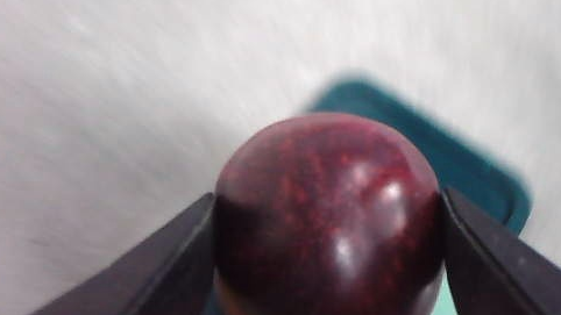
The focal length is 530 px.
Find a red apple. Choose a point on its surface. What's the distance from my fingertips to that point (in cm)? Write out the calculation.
Where the fingertips would meet: pixel (335, 206), depth ≈ 12.3 cm
Red apple: pixel (328, 215), depth ≈ 10.6 cm
Forward = object depth − fingertip depth = 10.6 − 12.3 = -1.7 cm
Right of the fingertips ≈ -0.1 cm
Down from the fingertips ≈ -0.2 cm
Straight-line distance = √(forward² + right² + down²) = √((-1.7)² + (-0.1)² + (-0.2)²) = 1.7 cm
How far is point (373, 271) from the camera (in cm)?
10.4
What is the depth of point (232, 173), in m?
0.119
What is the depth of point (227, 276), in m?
0.111
